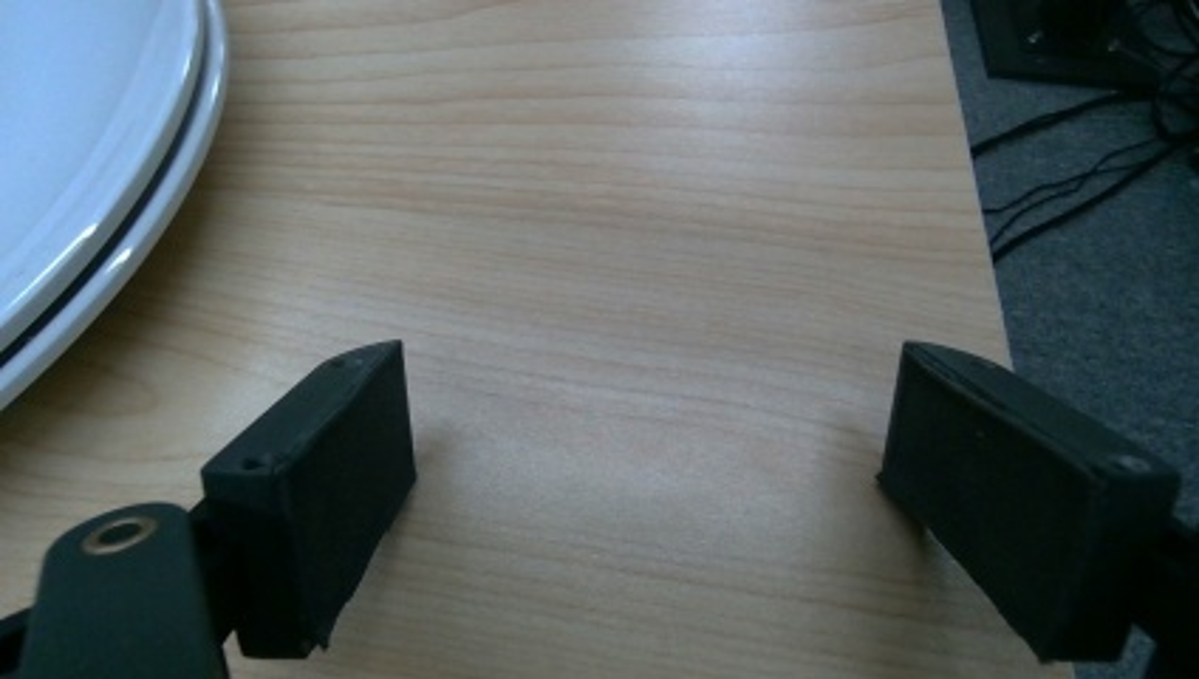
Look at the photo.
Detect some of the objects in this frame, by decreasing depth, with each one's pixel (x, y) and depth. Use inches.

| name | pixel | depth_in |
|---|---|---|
| black metal base | [1013, 38] | 48.2 |
| black cable | [1047, 120] | 45.3 |
| white plate | [94, 94] | 5.5 |
| white plate | [120, 258] | 4.0 |

